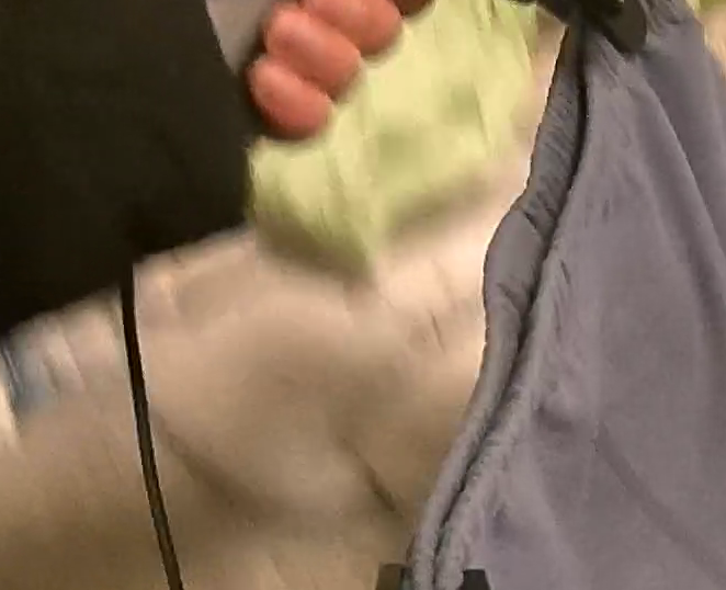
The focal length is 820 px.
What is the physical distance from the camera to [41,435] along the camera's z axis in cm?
57.7

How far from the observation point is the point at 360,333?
0.69 meters

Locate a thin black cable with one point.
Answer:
[149, 462]

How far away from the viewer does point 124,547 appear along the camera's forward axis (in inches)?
18.65

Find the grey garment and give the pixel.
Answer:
[662, 363]

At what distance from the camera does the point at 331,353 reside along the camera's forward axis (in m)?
0.66

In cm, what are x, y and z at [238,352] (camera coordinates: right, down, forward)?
(-10.1, 4.5, 65.4)

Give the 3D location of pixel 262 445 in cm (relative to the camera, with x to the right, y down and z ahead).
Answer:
(-6.9, 10.2, 54.6)

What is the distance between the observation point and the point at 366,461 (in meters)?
0.54

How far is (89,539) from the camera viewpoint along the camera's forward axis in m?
0.48

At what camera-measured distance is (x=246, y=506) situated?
0.49 meters

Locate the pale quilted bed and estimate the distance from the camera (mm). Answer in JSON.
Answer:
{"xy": [235, 418], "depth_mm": 573}

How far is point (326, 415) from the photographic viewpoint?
58.4 centimetres
